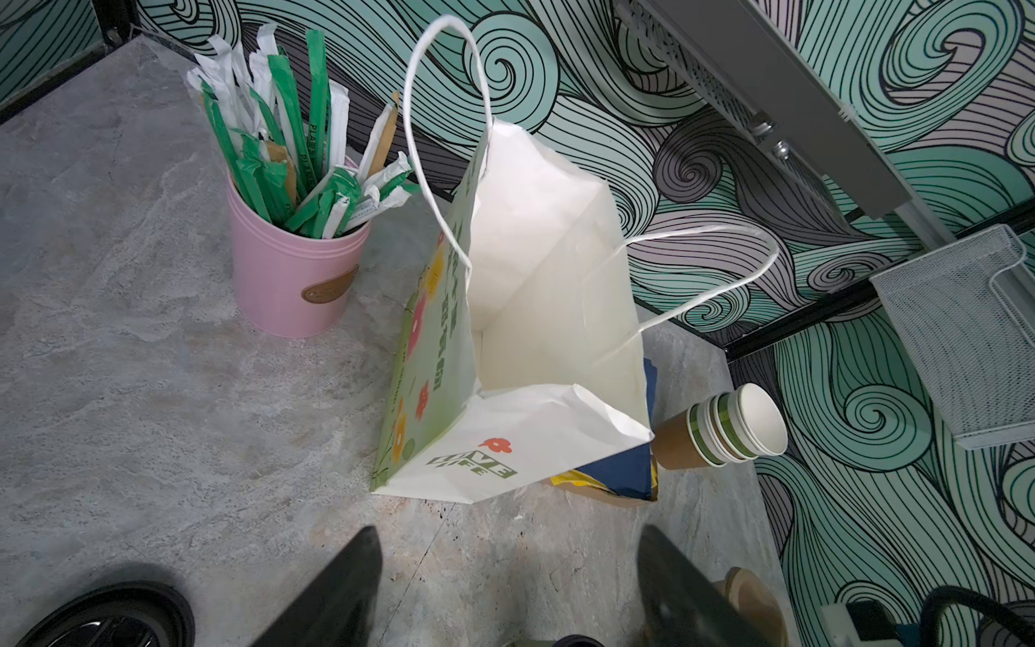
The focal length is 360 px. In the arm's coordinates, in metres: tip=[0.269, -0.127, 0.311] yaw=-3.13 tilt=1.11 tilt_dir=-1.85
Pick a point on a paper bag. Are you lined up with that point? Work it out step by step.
Paper bag: pixel (532, 313)
Going straight down, the gripper lands at: (334, 571)
Gap right in the picture ≈ 0.125 m
Gap up in the picture ≈ 0.213 m
Picture right, in the arm's axes = (cos(yaw), sin(yaw)) = (cos(-3.13), sin(-3.13)) = (-1.000, -0.012)
Picture up, in the arm's axes = (-sin(yaw), cos(yaw)) = (0.012, -1.000)
Move = gap right × picture right + gap up × picture up = 0.125 × (-1.000, -0.012) + 0.213 × (0.012, -1.000) = (-0.122, -0.214) m
New position = tip + move = (0.269, -0.127) + (-0.122, -0.214) = (0.147, -0.341) m
Length of the move = √((-0.122)² + (-0.214)²) = 0.246 m
Lined up (within 0.02 m)? 0.246 ≥ 0.02, so no
